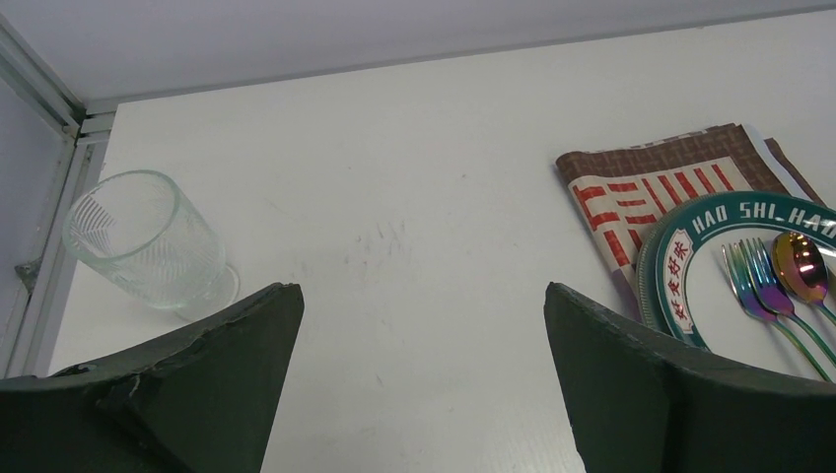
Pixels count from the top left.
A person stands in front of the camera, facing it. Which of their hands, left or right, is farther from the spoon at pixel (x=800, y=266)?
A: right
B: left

A

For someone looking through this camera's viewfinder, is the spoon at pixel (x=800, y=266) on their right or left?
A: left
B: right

B

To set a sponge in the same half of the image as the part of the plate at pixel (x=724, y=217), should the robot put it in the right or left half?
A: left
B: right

B

